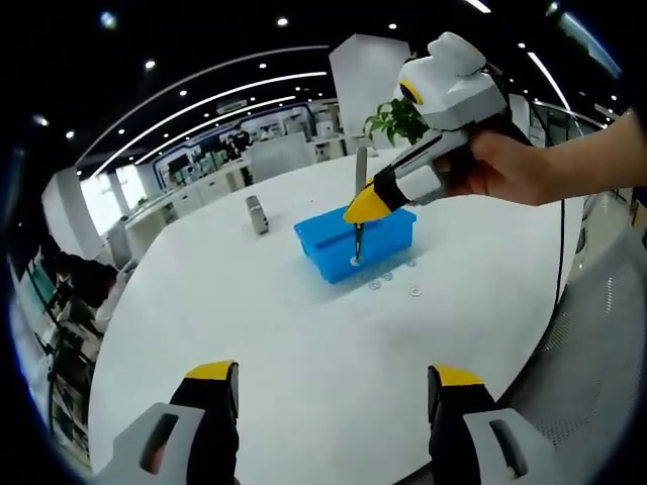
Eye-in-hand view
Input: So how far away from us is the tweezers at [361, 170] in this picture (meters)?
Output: 0.183 meters
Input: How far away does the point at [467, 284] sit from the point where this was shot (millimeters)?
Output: 250 millimeters
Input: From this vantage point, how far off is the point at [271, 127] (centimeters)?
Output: 405.8 centimeters
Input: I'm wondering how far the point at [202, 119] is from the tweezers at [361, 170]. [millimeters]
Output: 5485 millimeters
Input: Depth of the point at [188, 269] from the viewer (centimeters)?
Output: 42.6 centimeters
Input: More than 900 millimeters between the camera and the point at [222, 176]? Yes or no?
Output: yes
